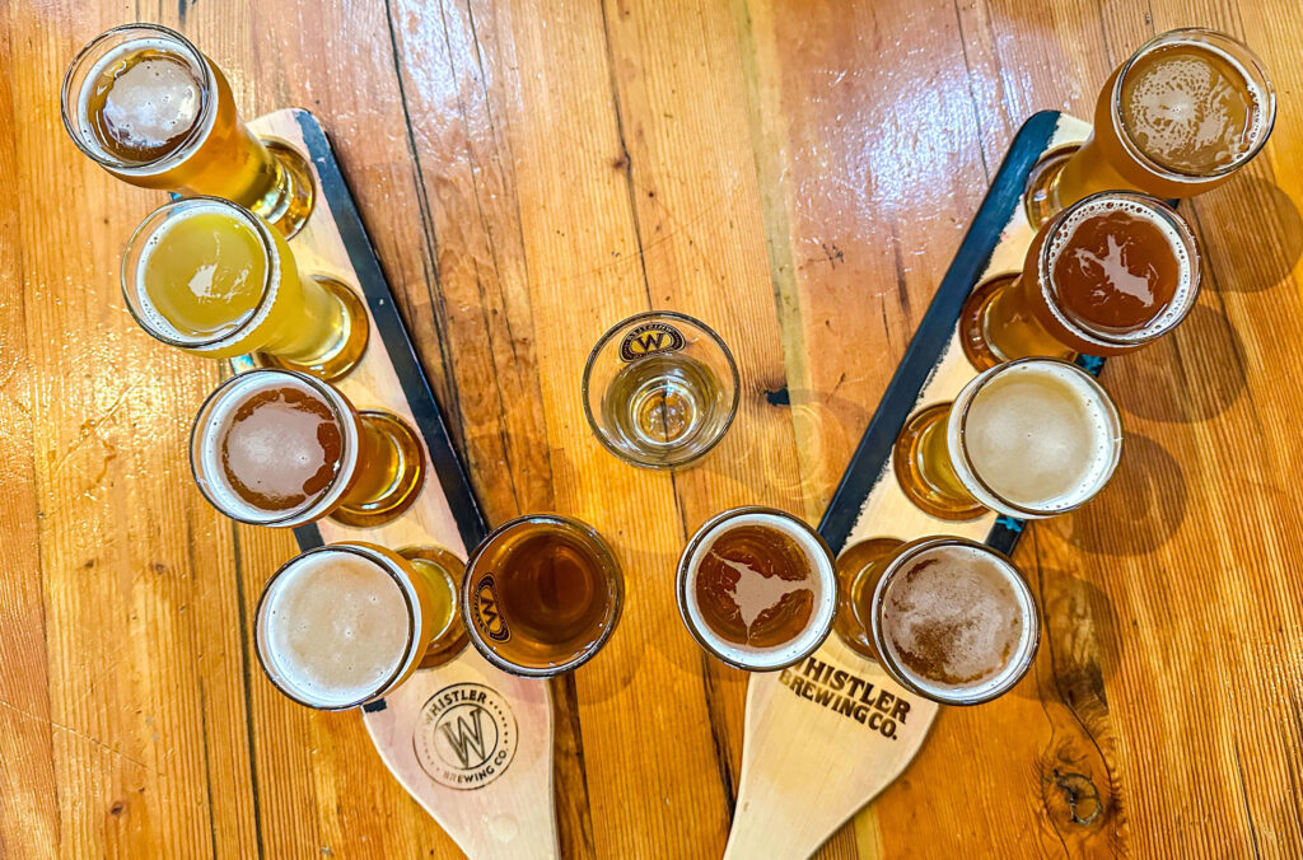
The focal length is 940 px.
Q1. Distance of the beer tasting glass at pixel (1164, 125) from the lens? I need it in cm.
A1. about 34.3 cm

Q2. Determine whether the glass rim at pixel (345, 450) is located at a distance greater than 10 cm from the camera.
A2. yes

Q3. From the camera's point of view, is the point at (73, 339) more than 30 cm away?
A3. yes

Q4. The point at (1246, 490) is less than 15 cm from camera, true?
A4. no

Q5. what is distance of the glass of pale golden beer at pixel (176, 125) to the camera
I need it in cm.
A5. about 34.9 cm

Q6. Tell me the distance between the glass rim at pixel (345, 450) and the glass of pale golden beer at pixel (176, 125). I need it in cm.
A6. about 14.3 cm

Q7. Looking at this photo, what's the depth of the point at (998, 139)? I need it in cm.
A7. about 37.4 cm

